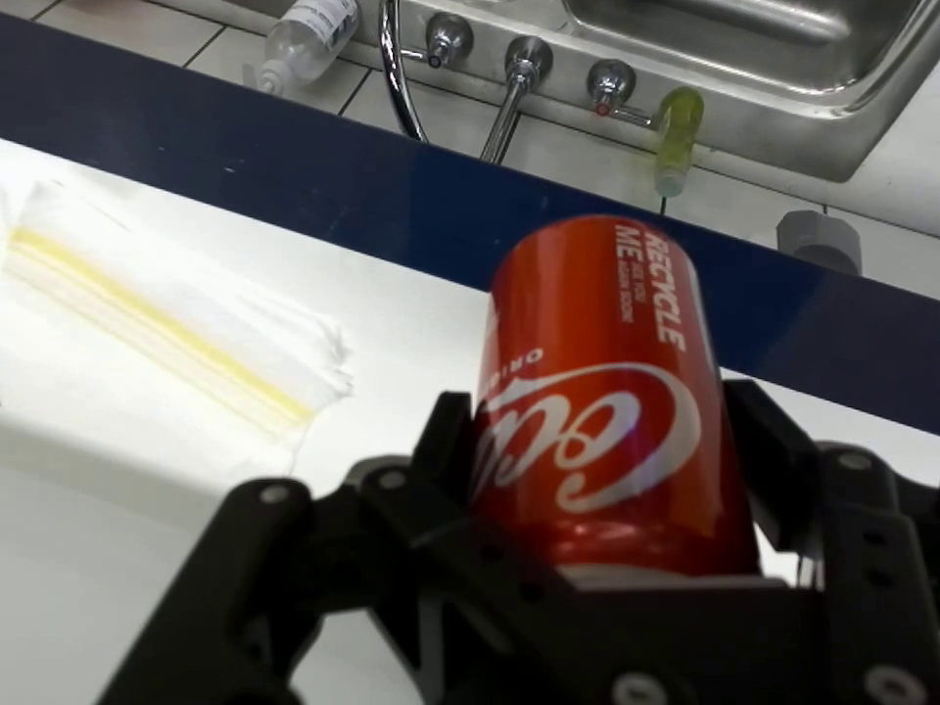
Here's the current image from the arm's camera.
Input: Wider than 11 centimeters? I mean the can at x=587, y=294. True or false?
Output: False
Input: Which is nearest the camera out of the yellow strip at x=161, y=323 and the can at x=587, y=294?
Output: The can
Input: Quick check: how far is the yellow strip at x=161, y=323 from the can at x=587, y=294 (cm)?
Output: 23.1 centimeters
